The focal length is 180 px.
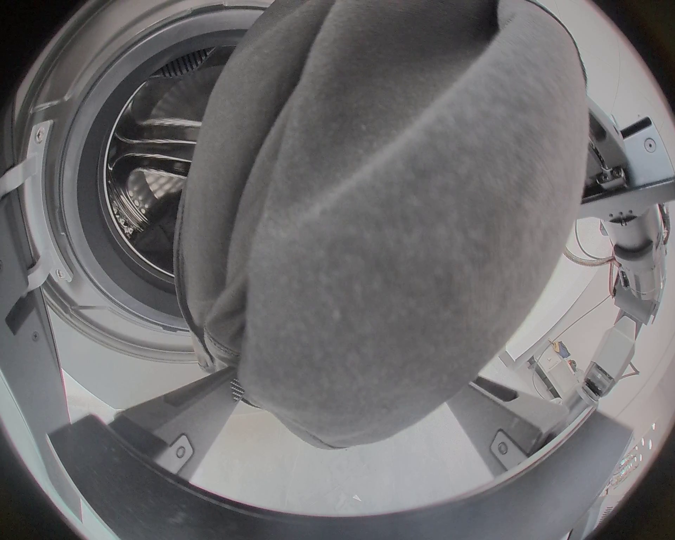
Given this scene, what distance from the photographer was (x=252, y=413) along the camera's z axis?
0.35 meters

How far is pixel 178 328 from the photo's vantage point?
0.545 feet
